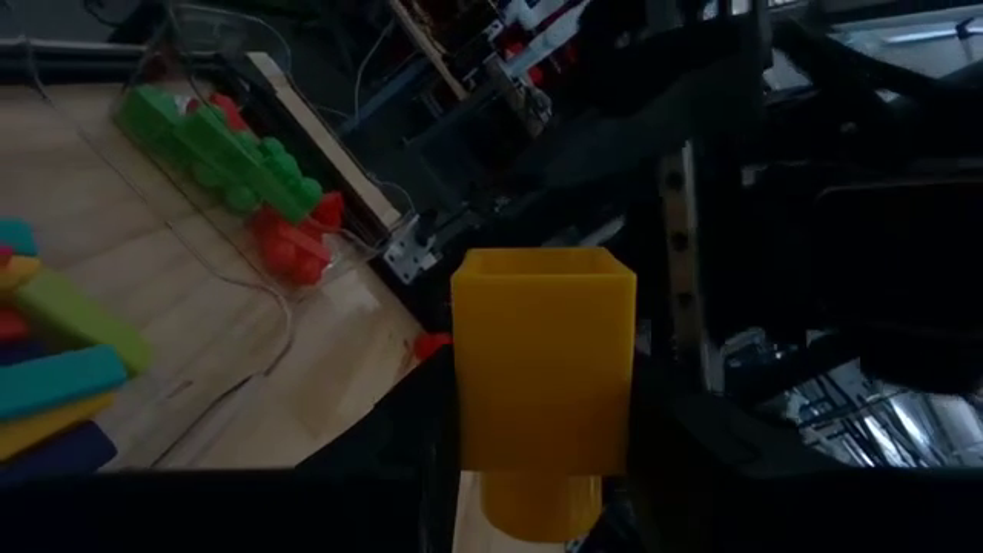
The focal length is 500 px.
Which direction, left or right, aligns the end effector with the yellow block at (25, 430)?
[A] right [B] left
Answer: B
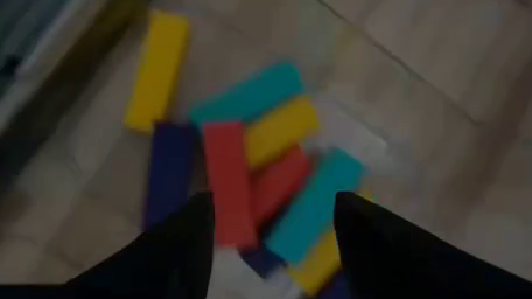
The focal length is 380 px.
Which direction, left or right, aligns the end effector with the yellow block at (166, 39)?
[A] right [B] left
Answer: B
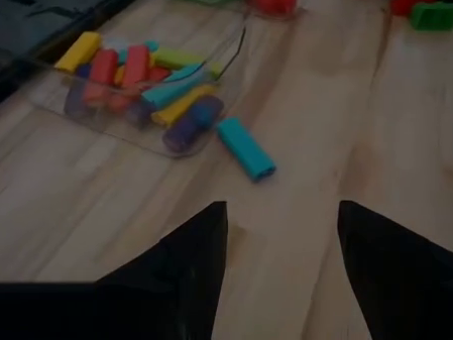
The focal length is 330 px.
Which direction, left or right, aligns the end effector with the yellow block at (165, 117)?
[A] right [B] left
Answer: B
